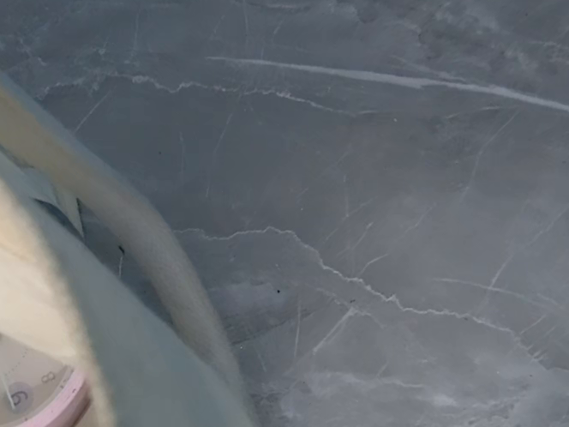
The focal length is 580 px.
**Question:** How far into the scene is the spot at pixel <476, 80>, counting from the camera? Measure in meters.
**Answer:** 0.339 m

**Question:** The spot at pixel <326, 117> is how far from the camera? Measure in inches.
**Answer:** 13.4 in

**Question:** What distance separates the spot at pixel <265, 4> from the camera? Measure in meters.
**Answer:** 0.366 m

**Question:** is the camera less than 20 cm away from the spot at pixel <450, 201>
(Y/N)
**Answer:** N

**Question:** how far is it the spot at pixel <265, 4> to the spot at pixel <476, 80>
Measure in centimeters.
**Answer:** 12.6 cm

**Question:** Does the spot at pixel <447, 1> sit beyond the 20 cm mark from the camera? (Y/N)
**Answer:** Y

